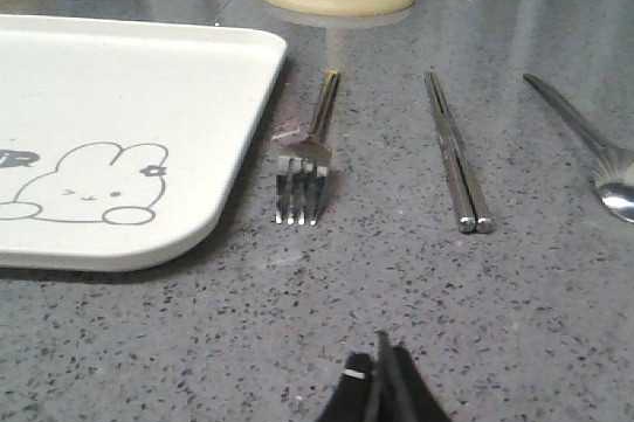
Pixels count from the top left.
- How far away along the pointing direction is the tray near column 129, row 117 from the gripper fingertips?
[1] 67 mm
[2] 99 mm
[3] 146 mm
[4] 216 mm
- 4
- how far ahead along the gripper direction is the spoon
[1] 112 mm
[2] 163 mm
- 2
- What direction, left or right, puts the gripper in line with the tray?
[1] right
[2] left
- 2
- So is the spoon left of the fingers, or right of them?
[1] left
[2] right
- 2
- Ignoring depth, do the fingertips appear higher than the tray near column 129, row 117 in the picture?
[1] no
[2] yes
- 1
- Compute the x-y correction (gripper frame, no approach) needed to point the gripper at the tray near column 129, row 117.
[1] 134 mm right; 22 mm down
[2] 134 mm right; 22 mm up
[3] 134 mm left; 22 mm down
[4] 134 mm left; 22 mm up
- 4
